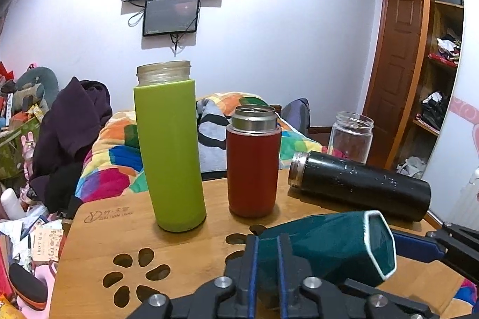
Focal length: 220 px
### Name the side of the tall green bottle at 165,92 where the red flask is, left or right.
right

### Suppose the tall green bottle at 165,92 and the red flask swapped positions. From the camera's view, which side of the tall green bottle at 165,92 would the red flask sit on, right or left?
left

